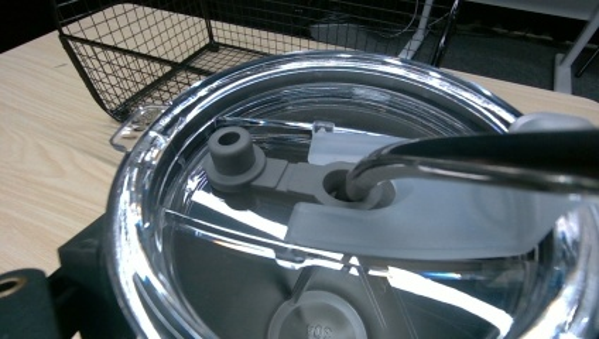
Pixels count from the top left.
### From where this photo was taken, how far away is pixel x=24, y=113? No need to be exact.
about 36 centimetres

### From where this photo was taken, how far away is pixel x=568, y=76? No need to be exact.
about 143 centimetres

### From where this photo was taken, how far away is pixel x=570, y=82? No need to be exact.
about 141 centimetres

### From where this photo was taken, how far away is pixel x=524, y=88? No need to be exact.
about 38 centimetres

### From where this photo was taken, how far away is pixel x=489, y=44? No need to be exact.
about 179 centimetres

